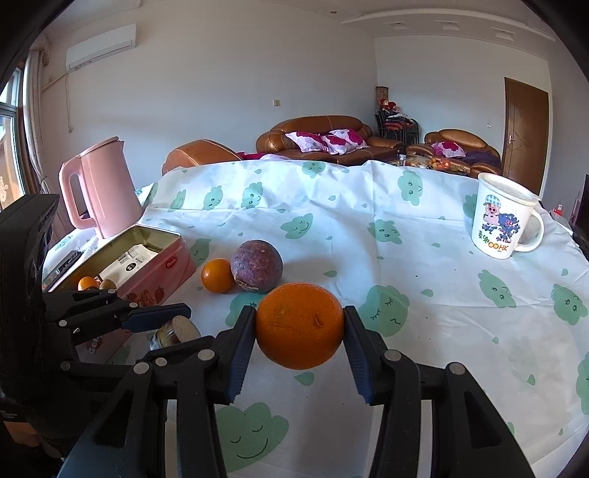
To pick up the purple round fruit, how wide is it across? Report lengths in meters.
about 0.048 m
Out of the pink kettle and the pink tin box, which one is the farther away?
the pink kettle
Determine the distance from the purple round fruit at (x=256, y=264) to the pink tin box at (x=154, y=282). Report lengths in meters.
about 0.117 m
